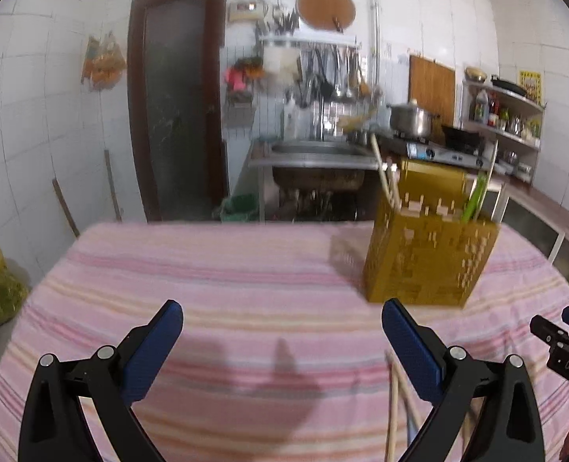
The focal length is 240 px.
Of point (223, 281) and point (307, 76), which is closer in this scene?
point (223, 281)

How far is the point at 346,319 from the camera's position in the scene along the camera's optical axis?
0.858 feet

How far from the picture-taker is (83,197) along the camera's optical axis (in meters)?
1.111

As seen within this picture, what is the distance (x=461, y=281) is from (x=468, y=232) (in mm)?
72

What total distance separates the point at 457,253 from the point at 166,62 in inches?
66.16

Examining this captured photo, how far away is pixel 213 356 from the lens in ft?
0.699

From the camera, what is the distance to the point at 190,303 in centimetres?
27.1

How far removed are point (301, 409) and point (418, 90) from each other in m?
1.821

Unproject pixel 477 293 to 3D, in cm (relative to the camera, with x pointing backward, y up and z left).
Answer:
(-27.7, -9.4, -29.6)

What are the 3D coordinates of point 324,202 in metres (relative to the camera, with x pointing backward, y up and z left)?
(-1.388, 0.166, -0.233)

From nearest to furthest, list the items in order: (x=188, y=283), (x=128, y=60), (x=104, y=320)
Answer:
(x=104, y=320) < (x=188, y=283) < (x=128, y=60)

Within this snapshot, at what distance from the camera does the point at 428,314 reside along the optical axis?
0.259 metres

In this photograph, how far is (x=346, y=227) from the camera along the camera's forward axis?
437mm

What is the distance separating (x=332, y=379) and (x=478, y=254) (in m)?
0.221

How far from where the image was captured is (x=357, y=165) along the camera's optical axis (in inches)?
37.45

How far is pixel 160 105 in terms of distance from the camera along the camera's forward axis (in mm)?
1261

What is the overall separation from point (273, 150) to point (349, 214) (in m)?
0.620

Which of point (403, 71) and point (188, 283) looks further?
point (403, 71)

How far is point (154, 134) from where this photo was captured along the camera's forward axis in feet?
4.420

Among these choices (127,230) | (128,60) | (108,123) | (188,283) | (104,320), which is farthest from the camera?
(108,123)

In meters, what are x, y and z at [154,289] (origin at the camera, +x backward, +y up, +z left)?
(-0.283, -0.077, 0.171)

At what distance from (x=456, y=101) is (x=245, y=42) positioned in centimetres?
157.7

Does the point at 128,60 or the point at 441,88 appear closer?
the point at 128,60
